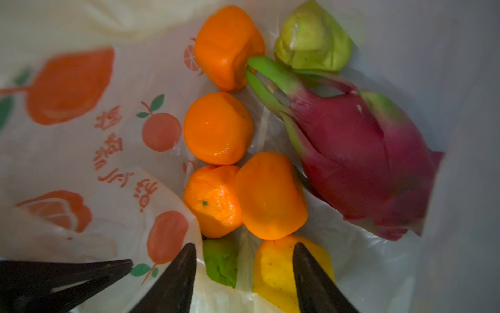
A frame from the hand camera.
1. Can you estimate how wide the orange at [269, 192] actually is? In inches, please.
2.3 in
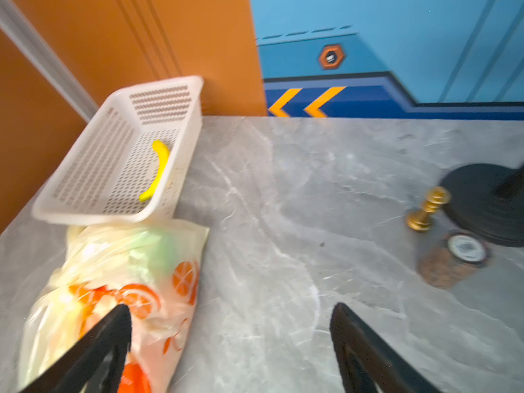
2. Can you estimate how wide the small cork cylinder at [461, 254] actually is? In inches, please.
1.8 in
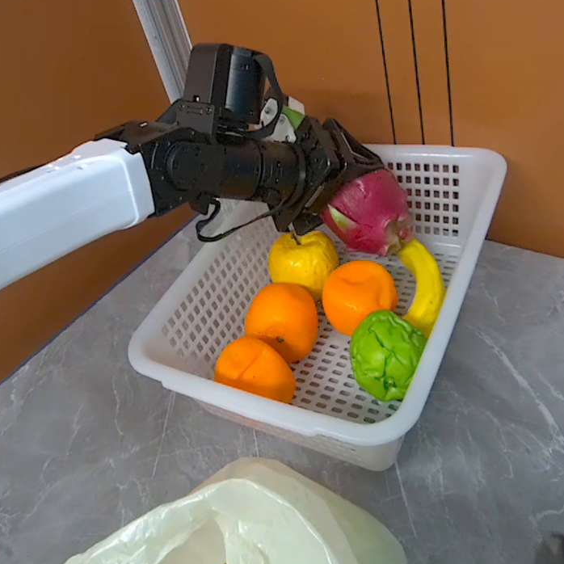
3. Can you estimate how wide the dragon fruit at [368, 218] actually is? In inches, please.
3.3 in
